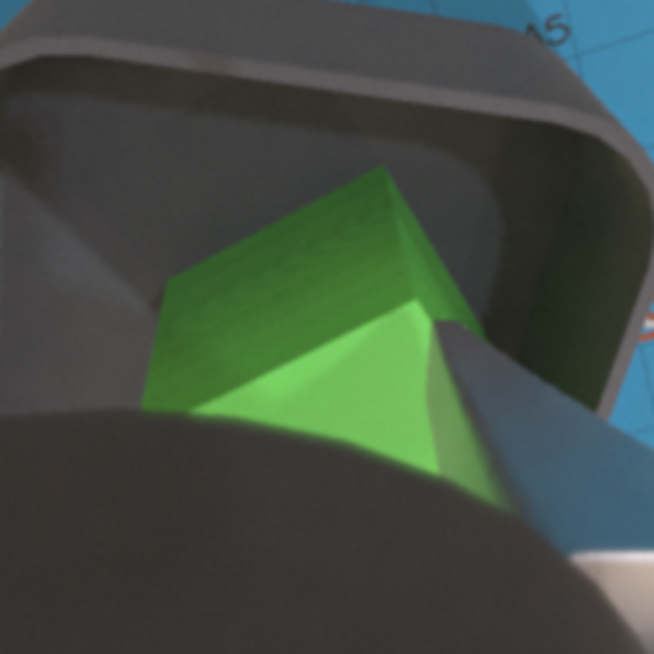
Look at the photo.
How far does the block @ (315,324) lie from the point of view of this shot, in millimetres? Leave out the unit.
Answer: 155
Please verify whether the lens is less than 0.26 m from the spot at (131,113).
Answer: Yes
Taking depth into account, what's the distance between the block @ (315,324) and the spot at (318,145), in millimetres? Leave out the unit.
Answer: 46
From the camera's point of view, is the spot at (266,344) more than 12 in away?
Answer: No
